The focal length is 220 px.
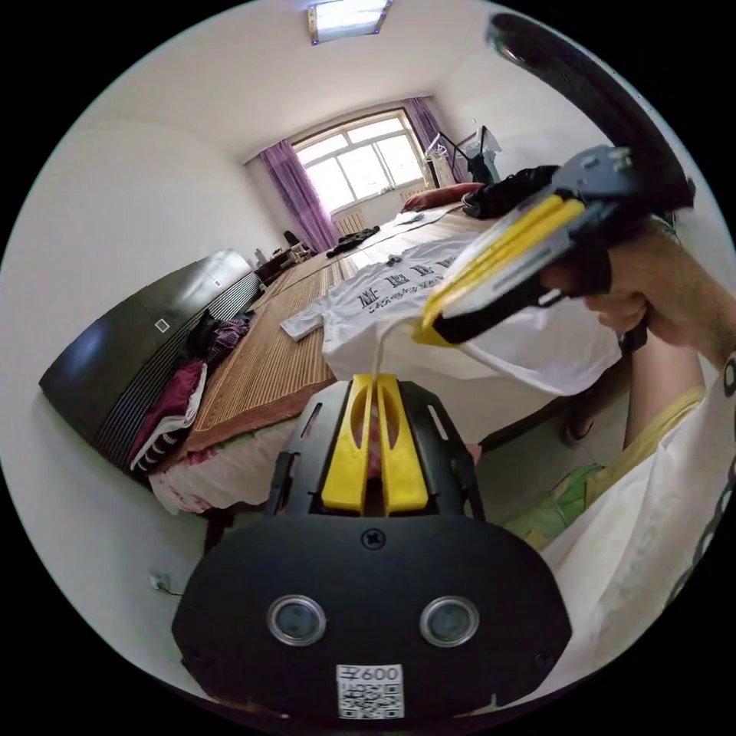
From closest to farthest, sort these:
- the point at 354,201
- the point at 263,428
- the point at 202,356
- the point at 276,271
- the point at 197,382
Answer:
1. the point at 263,428
2. the point at 197,382
3. the point at 202,356
4. the point at 276,271
5. the point at 354,201

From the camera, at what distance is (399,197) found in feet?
11.577

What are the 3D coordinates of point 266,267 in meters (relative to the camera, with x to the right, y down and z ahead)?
(-1.320, -1.321, 2.296)

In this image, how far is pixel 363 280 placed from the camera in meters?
0.775

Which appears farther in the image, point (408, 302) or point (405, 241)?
point (405, 241)

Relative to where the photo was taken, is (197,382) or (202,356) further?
(202,356)

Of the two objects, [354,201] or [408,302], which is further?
[354,201]

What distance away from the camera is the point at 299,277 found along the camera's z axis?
1.386 meters

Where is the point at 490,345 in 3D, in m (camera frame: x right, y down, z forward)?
(0.196, -0.048, 0.327)

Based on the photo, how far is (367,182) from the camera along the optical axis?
3.343 m

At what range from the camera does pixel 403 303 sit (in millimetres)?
513

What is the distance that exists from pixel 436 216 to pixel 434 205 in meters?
0.443

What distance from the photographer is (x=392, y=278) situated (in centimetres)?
68.2

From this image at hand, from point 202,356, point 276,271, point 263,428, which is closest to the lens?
point 263,428

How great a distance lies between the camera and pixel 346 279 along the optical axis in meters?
0.889

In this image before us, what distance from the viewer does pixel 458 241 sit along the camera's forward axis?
71.1 centimetres

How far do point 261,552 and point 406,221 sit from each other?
1.875 m

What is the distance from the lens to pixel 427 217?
1.285 m

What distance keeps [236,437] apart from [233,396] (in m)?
0.184

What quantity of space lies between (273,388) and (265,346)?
11.85 inches

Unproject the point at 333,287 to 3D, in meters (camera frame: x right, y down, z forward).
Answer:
(-0.160, -0.356, 0.835)

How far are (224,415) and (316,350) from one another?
321 mm

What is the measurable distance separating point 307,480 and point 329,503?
11mm
